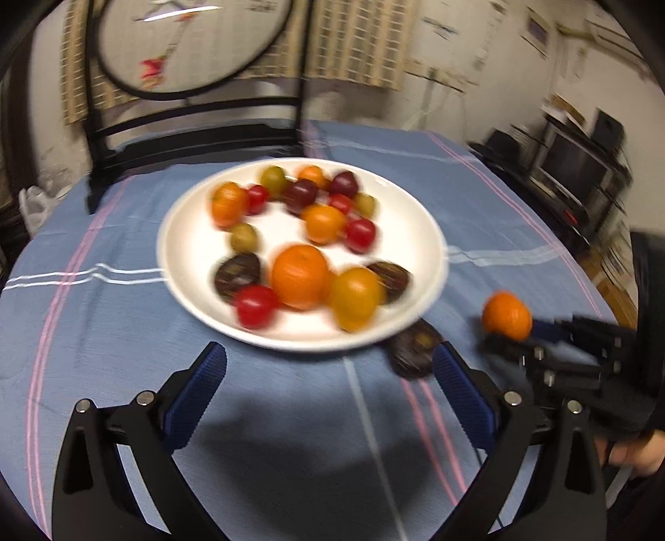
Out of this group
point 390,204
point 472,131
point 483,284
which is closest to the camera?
point 483,284

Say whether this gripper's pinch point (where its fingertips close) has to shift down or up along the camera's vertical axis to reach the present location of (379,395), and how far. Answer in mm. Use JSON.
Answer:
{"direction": "down", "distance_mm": 45}

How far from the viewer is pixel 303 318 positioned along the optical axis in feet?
0.587

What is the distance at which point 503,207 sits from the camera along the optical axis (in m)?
0.370

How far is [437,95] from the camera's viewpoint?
903mm

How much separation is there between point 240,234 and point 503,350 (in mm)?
219

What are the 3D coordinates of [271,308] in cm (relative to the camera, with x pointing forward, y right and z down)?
(15.4, -3.5, 2.1)

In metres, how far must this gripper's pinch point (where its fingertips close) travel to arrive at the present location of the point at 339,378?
0.044

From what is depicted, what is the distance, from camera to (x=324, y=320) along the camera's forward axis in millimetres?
180

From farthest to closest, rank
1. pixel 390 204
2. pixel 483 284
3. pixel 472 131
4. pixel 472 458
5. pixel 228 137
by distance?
pixel 472 131
pixel 228 137
pixel 390 204
pixel 483 284
pixel 472 458

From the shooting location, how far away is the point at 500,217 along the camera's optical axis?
346 mm

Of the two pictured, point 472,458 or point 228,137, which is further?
point 228,137

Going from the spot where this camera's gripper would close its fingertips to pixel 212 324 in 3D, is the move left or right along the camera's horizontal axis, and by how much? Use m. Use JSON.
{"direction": "left", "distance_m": 0.067}

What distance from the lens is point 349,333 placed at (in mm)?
164

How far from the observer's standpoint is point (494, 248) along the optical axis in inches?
11.17

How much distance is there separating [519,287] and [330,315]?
0.231 metres

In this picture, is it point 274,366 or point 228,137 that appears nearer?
point 274,366

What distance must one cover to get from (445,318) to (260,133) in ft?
1.149

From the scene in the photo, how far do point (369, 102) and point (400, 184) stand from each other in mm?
818

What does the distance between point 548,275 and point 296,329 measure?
345 mm

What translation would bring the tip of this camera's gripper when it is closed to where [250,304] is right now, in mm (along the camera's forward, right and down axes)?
(18, -47, -17)

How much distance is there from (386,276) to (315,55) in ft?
3.096

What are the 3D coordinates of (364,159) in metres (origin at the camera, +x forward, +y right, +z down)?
(0.416, 0.063, -0.202)

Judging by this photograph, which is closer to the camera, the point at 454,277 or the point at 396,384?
the point at 396,384

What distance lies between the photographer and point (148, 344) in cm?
15.0

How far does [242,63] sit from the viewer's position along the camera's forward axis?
0.818 ft

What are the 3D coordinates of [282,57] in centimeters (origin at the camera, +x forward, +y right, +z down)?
(66.4, -16.8, -78.1)
